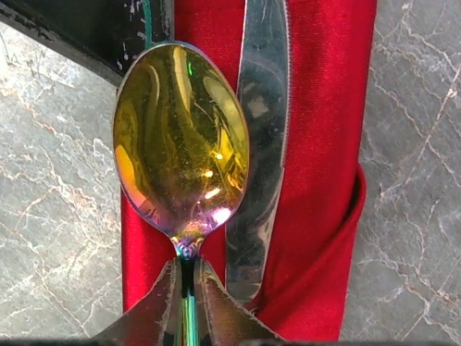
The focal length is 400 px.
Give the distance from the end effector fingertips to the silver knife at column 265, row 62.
Approx. 7.7 centimeters

